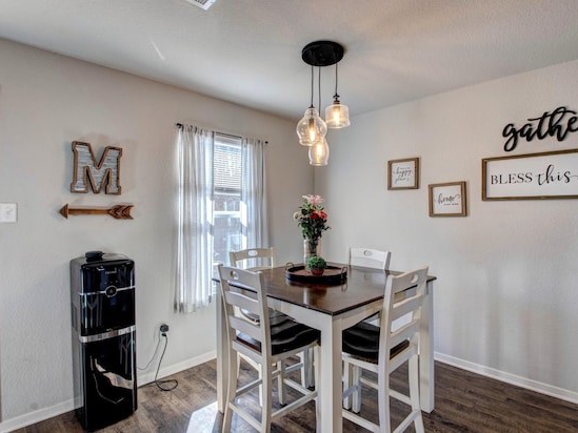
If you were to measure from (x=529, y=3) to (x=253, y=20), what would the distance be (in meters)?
1.46

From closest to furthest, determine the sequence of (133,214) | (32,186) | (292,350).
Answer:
(292,350)
(32,186)
(133,214)

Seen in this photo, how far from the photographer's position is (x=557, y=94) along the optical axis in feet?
7.47

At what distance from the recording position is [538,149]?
2.37m

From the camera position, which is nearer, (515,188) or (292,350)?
(292,350)

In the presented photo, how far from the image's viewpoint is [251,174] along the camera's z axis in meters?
3.33

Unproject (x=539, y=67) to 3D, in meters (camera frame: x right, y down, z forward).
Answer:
(1.87, -1.11, 2.33)

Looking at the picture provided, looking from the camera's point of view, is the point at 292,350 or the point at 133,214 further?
the point at 133,214

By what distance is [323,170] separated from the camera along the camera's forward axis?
3953mm

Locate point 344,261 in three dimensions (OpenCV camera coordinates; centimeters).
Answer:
(66, 53, 379)

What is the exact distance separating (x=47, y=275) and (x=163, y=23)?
1776mm

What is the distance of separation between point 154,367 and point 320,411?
1659mm

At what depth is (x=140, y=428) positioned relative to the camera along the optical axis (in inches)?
82.2

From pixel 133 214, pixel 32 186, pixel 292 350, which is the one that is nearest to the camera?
pixel 292 350

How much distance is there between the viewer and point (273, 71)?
2.50m

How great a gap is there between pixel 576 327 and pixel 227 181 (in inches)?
120

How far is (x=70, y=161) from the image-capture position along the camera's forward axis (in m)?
2.33

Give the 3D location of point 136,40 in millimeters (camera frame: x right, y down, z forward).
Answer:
(-946, -1098, 2083)

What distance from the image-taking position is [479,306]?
269 centimetres

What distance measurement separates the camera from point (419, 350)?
220 centimetres

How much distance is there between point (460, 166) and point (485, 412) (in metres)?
1.89

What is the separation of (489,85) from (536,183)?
2.93ft

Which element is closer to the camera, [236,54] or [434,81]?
[236,54]
